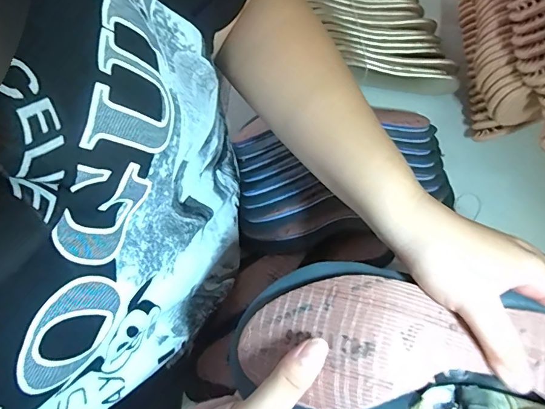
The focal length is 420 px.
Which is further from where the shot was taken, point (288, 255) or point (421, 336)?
point (288, 255)

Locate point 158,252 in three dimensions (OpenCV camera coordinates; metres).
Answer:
(-0.071, 0.030, 0.269)

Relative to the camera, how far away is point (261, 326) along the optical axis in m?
0.281

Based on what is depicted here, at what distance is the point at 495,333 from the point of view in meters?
0.241

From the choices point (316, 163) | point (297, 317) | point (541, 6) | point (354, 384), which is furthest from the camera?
point (541, 6)

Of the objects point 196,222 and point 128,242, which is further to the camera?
point 196,222

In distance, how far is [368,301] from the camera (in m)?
0.261

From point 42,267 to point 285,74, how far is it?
0.196 meters

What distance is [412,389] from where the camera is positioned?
243 mm

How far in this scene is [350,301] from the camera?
264 mm

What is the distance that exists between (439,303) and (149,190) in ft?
0.618

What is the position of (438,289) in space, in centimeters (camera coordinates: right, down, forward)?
(10.0, 5.1, 25.1)

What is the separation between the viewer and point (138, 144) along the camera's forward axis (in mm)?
224

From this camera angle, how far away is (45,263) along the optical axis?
0.197 metres

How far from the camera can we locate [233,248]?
42.7cm

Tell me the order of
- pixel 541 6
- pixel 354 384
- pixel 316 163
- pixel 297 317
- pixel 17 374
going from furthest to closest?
pixel 541 6 > pixel 316 163 > pixel 297 317 > pixel 354 384 > pixel 17 374

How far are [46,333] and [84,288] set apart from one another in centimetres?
2.5

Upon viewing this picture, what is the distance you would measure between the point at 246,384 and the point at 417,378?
10.5 cm

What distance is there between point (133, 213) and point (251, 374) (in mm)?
125

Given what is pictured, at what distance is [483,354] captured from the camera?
25.1 centimetres

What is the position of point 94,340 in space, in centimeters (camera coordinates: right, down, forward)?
(-9.2, 7.1, 22.7)

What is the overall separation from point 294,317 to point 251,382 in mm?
48

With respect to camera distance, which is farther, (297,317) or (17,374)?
(297,317)
